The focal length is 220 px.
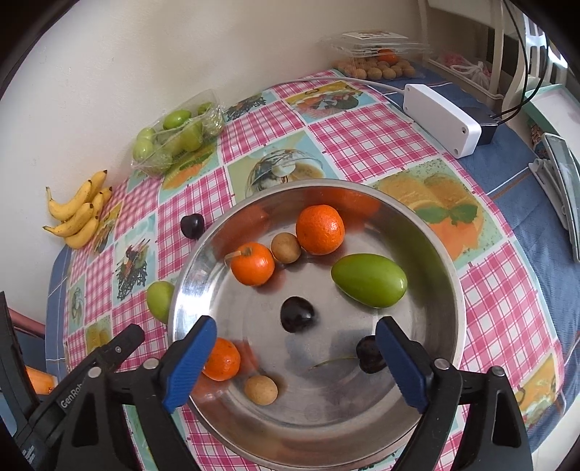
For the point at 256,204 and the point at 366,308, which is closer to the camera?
the point at 366,308

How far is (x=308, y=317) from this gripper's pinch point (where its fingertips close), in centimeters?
3.1

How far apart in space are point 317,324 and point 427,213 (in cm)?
14.1

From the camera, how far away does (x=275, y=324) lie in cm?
18.0

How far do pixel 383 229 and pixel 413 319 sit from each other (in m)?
0.076

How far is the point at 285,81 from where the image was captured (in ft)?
1.115

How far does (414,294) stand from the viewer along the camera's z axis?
0.152m

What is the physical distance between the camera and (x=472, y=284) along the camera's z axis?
0.466ft

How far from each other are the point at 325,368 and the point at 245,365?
0.224 feet

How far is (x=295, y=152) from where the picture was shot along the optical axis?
250mm

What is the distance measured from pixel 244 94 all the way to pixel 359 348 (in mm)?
466

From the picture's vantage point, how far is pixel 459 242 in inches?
6.24

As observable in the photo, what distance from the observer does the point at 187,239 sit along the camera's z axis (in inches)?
9.72

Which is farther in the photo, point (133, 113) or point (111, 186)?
point (111, 186)

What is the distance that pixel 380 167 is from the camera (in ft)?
0.690

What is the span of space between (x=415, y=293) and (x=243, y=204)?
0.164 meters

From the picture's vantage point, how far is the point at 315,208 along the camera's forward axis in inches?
6.65

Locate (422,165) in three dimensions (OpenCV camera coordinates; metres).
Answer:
(0.139, -0.098, 0.197)

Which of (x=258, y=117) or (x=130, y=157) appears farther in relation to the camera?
(x=130, y=157)

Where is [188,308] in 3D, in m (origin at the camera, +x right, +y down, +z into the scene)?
(-0.096, 0.048, 0.183)

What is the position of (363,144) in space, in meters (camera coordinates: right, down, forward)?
(0.081, -0.130, 0.229)

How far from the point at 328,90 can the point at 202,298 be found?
368 mm

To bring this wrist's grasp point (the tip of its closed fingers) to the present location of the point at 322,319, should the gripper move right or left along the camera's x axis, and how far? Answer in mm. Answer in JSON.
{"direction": "right", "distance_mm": 22}

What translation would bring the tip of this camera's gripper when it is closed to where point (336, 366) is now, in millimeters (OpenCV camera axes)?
(32, 48, 24)

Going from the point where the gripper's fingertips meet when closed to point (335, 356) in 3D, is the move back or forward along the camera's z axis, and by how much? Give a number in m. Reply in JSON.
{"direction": "forward", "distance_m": 0.028}

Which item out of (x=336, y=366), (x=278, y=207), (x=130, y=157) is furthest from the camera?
(x=130, y=157)

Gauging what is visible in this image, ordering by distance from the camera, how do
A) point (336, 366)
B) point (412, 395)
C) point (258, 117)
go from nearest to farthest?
point (412, 395)
point (336, 366)
point (258, 117)
